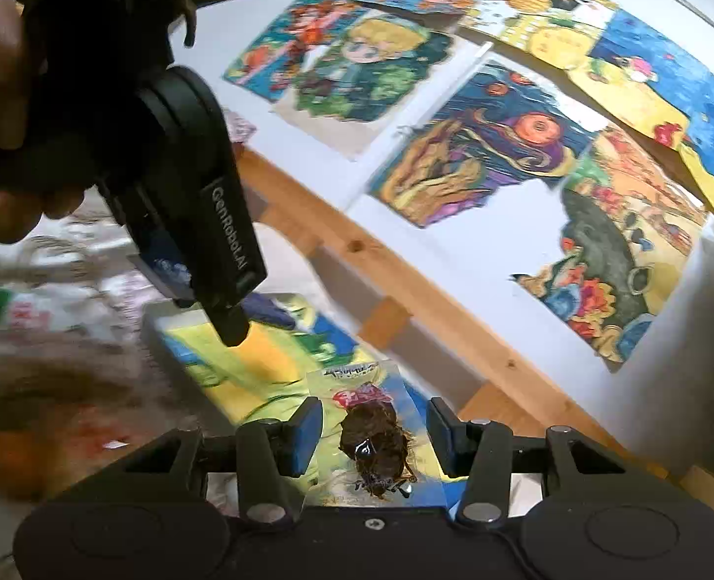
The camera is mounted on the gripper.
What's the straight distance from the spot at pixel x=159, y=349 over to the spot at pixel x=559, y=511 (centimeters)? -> 32.4
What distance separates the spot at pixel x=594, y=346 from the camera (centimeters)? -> 49.1
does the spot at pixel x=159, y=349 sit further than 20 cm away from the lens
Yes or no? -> yes
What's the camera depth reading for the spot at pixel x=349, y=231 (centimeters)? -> 56.7
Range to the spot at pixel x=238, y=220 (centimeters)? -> 11.7
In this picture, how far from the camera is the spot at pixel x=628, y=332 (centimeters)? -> 47.2
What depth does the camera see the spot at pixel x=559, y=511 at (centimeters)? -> 4.8
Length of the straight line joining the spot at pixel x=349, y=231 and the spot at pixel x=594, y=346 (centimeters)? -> 43.0
